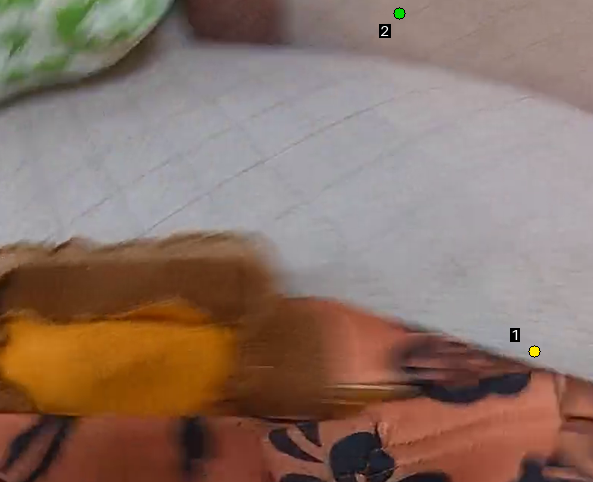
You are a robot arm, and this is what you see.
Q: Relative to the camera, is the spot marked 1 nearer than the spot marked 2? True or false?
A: True
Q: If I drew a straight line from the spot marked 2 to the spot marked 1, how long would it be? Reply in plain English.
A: The distance of the spot marked 2 from the spot marked 1 is about 9.8 in.
